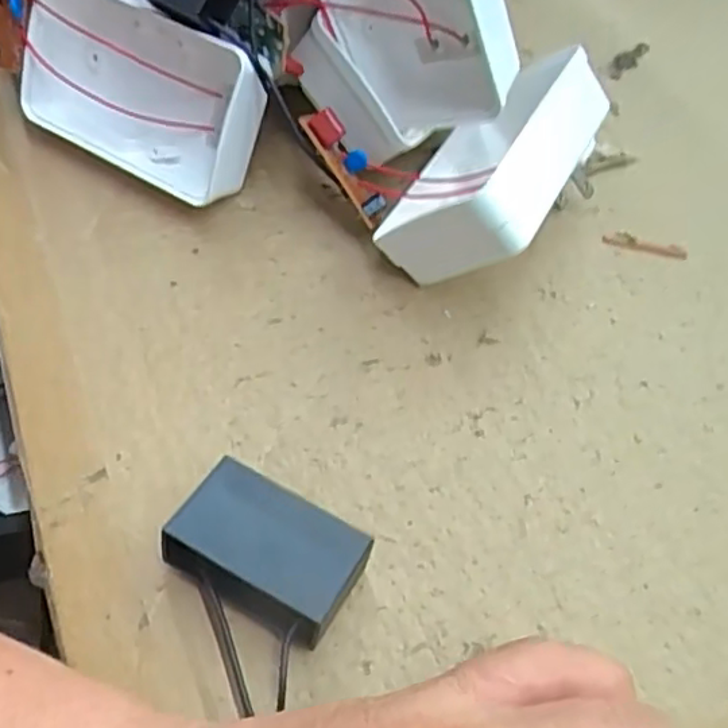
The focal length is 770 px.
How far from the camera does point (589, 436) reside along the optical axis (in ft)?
0.803

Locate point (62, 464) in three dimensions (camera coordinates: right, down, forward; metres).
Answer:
(-0.089, 0.030, 0.226)

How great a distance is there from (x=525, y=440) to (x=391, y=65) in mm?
149

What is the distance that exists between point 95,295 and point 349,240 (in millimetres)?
92

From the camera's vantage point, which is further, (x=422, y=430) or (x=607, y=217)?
(x=607, y=217)

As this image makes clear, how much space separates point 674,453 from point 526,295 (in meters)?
0.073

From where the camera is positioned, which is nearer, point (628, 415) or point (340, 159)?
point (628, 415)

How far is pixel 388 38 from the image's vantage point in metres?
0.275

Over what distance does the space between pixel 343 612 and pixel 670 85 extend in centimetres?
28.8

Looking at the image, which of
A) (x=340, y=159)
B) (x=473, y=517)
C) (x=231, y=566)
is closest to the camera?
(x=231, y=566)

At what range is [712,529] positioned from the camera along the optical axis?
229mm

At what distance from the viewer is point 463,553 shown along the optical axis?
0.220 m

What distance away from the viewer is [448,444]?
23.9 centimetres

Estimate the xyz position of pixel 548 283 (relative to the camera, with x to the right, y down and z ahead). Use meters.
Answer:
(0.067, -0.029, 0.277)

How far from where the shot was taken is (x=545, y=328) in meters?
0.268

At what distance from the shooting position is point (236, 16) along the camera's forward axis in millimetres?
275

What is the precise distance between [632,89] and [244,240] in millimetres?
198

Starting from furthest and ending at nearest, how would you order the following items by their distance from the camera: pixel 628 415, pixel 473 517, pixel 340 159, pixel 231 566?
pixel 340 159 > pixel 628 415 > pixel 473 517 > pixel 231 566

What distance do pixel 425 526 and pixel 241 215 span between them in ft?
0.451

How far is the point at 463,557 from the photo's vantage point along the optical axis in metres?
0.219

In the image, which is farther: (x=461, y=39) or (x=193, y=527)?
(x=461, y=39)

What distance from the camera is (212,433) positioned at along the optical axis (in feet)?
0.770

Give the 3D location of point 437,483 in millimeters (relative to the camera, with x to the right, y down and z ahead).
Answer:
(22, 36, 232)
